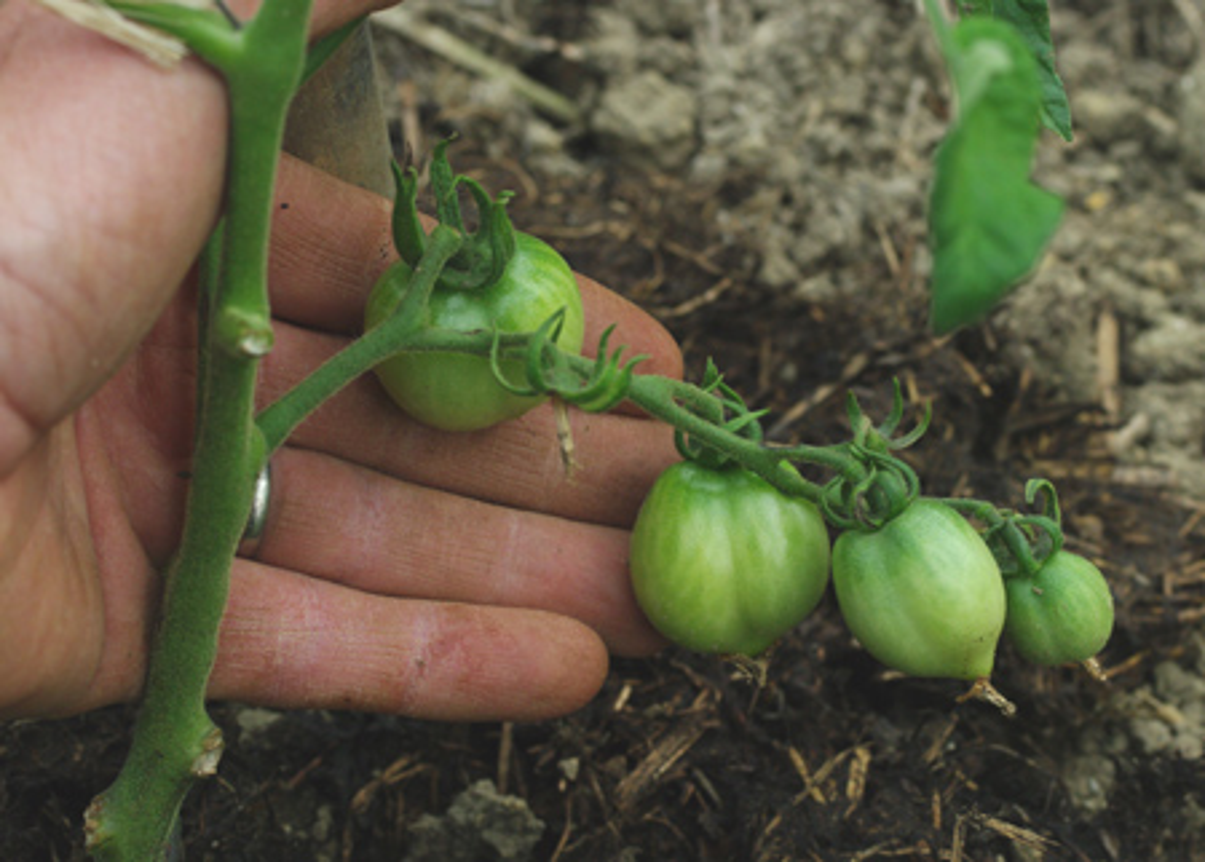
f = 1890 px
The image puts the point at <927, 630> at a depth of 28.8cm.
From the lens, the unripe tomato at <475, 311> is about 29.6cm away.
Of the point at <140, 271> and the cluster of green tomatoes at <753, 528>, the one in front from the camera's view is the point at <140, 271>.
Of the point at <1123, 683> and the point at <84, 619>, nearest the camera position is the point at <84, 619>.
A string stretched from the point at <1123, 683> to the unripe tomato at <475, 311> would measure 15.1cm.
